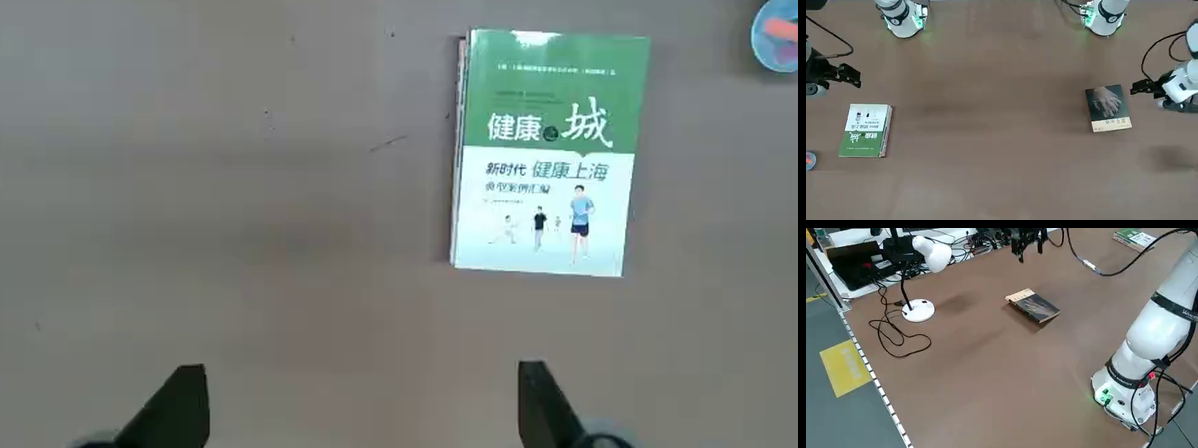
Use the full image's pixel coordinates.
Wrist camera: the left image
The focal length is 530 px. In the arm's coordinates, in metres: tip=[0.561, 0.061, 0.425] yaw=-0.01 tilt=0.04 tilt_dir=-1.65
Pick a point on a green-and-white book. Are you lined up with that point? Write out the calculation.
Green-and-white book: pixel (550, 155)
Going straight down, the gripper lands at: (390, 172)
Error right in the picture ≈ 0.160 m
Error up in the picture ≈ 0.021 m
Picture right, in the arm's axes = (cos(yaw), sin(yaw)) = (cos(-0.01), sin(-0.01)) = (1.000, -0.010)
Picture up, in the arm's axes = (-sin(yaw), cos(yaw)) = (0.010, 1.000)
Move = error right × picture right + error up × picture up = 0.160 × (1.000, -0.010) + 0.021 × (0.010, 1.000) = (0.160, 0.019) m
New position = tip + move = (0.561, 0.061) + (0.160, 0.019) = (0.721, 0.080) m
Length of the move = √(0.160² + 0.019²) = 0.161 m
Lined up (within 0.02 m)? 0.161 ≥ 0.02, so no
